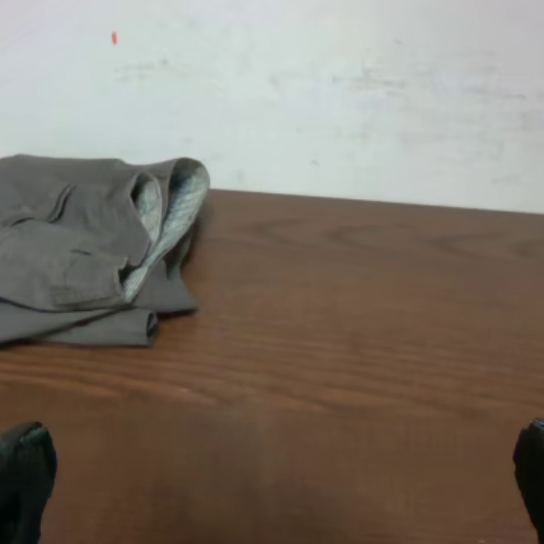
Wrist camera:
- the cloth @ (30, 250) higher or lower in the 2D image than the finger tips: Higher.
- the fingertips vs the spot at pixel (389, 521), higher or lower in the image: Higher.
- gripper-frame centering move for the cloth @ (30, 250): 18.8cm left; 7.0cm down.
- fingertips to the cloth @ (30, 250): 32.6cm.
